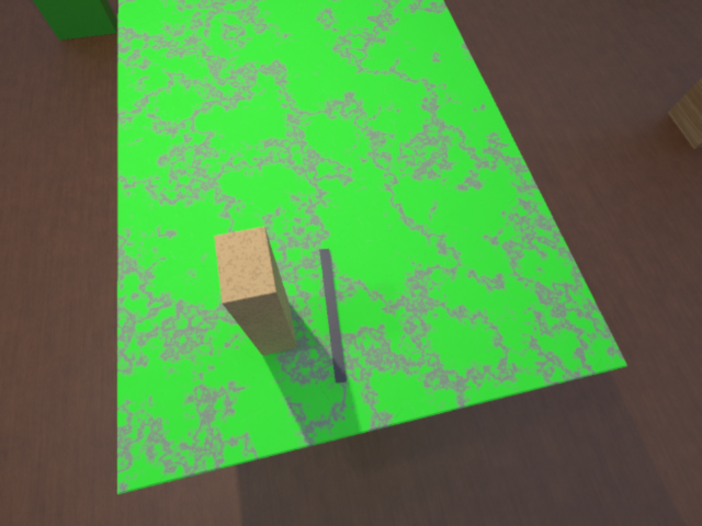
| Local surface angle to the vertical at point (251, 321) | 0° |
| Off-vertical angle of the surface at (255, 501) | 90° |
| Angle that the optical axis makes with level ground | 65° |
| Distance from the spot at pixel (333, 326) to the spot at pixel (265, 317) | 7.1 inches |
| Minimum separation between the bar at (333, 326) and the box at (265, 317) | 1.9 inches |
